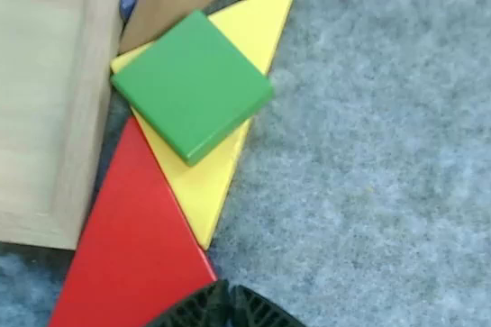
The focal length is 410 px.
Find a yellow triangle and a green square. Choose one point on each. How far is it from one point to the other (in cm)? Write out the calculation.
Yellow triangle: at (251, 22), depth ≈ 13.5 cm
Green square: at (194, 86), depth ≈ 11.9 cm
Gap across the image ≈ 3.1 cm
Depth gap = 13.5 − 11.9 = 1.6 cm
Total distance = √(gap across the image² + depth gap²) = √(3.1² + 1.6²) = 3.5 cm
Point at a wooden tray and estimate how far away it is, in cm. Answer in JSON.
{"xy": [35, 56], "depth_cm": 13.2}
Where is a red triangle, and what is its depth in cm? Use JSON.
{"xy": [140, 261], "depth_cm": 12.0}
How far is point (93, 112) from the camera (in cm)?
12.6
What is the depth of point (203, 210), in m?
0.124
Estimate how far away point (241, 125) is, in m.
0.127
